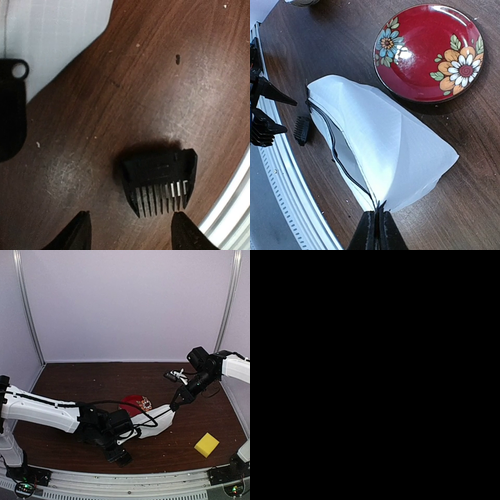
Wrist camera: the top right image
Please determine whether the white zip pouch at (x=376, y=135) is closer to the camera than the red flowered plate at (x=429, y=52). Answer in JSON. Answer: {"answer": true}
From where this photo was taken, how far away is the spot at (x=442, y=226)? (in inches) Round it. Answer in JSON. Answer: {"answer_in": 8}
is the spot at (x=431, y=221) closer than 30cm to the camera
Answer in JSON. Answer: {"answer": true}
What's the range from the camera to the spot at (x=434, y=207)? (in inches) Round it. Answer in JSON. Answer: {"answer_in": 8}
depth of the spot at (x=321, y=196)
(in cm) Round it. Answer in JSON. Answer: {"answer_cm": 30}
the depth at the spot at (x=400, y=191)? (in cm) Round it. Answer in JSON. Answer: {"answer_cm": 10}
